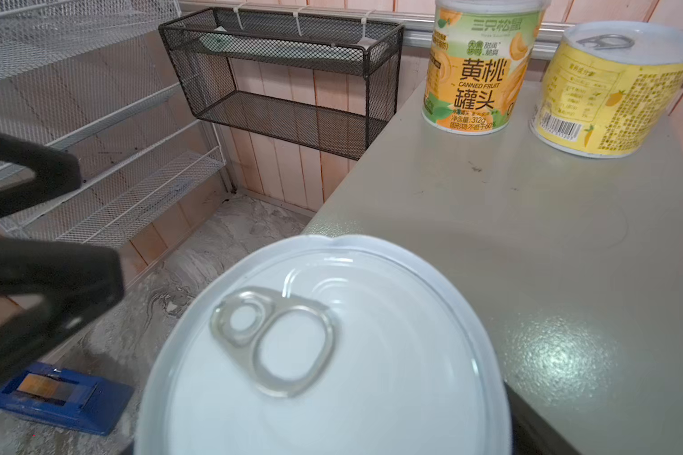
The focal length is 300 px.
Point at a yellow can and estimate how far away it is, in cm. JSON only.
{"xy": [619, 67], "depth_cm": 17.9}
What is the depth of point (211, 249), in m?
0.656
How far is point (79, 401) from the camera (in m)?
0.406
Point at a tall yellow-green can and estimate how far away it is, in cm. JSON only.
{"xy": [490, 9], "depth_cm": 18.9}
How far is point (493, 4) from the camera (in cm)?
18.8
